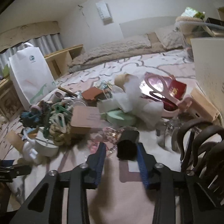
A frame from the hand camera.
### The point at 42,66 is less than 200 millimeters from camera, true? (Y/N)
N

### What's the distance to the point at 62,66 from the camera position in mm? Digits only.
1143

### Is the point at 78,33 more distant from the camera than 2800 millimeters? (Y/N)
N

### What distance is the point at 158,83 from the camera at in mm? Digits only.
160

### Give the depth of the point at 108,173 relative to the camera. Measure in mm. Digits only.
107

